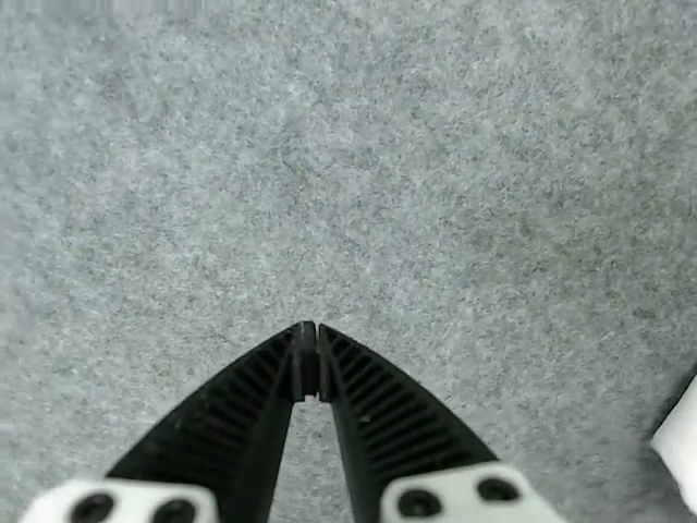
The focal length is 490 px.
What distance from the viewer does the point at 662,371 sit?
23.8cm

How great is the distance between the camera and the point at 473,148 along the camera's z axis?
0.215 metres

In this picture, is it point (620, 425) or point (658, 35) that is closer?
point (658, 35)

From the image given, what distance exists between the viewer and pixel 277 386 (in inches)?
4.20

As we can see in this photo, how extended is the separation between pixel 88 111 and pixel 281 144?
8.5 cm

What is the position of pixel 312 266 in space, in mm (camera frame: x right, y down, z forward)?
(-11, 5, 231)

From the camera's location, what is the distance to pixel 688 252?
22.3cm

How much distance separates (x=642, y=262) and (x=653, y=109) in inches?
2.61

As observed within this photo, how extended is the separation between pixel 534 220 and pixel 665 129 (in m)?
0.065

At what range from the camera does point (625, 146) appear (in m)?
0.212

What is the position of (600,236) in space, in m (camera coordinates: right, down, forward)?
(0.118, -0.009, 0.222)

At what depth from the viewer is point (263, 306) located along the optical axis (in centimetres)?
23.7

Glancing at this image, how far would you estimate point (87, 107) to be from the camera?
216mm

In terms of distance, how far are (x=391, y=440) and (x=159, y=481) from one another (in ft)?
0.128

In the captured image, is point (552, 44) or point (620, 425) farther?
point (620, 425)

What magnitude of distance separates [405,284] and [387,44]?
4.14 inches

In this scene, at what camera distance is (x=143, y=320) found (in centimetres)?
24.0

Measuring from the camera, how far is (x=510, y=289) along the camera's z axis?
0.755ft

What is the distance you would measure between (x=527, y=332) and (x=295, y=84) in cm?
15.6

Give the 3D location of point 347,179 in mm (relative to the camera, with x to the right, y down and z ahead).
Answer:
(5, -34, 220)
